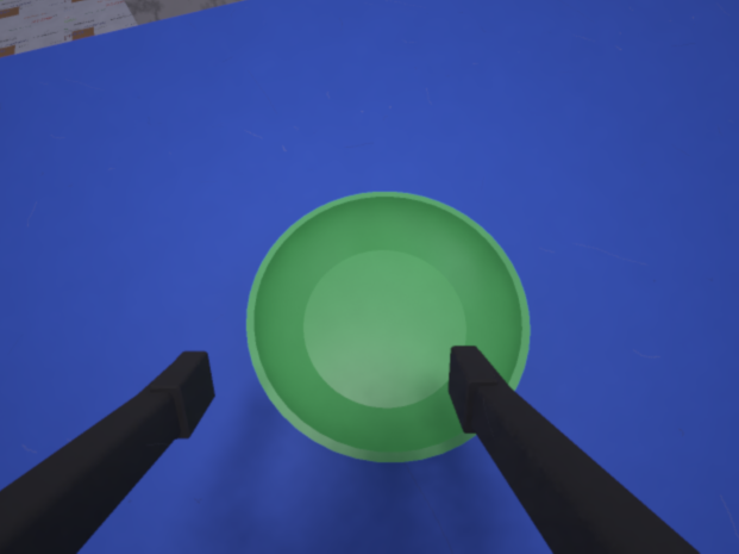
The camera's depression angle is 65 deg.
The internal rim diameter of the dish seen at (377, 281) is 0.113m.
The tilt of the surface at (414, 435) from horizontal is 57 deg.
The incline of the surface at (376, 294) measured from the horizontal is 0 deg.
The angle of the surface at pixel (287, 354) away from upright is 42 deg.
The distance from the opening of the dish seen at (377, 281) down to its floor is 0.025m.
